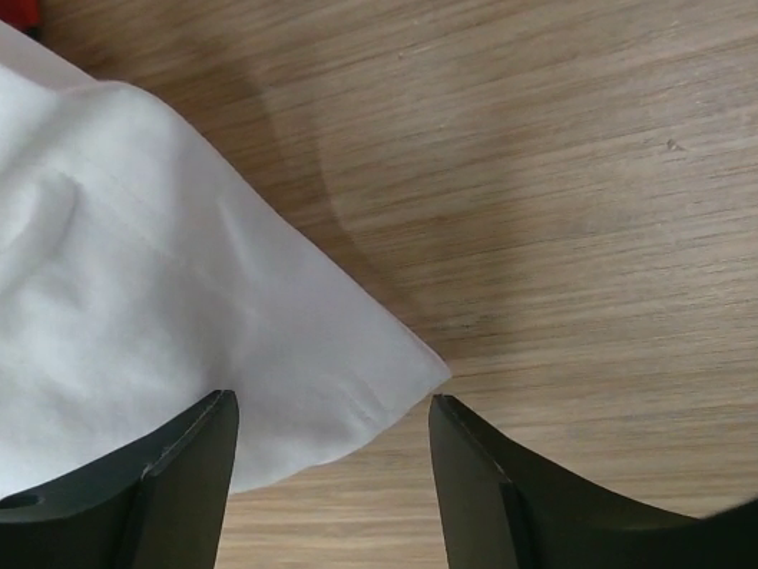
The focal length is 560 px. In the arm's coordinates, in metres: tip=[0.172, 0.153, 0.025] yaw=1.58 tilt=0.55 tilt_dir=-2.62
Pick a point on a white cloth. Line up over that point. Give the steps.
White cloth: at (85, 273)
Spot straight below the gripper: (331, 408)
Error right in the image ~ -0.048 m
Error up in the image ~ 0.040 m
Image right, in the arm's axes = (cos(yaw), sin(yaw)) = (cos(1.58), sin(1.58)) = (-0.009, 1.000)
Image up, in the arm's axes = (-sin(yaw), cos(yaw)) = (-1.000, -0.009)
Move = error right * image right + error up * image up = -0.048 * (-0.009, 1.000) + 0.040 * (-1.000, -0.009) = (-0.040, -0.048) m
Target = tip + move = (0.172, 0.153) + (-0.040, -0.048) = (0.132, 0.105) m
Distance to move = sqrt((-0.040)**2 + (-0.048)**2) = 0.062 m
Lined up before moving (within 0.02 m)? 0.062 >= 0.02, so no
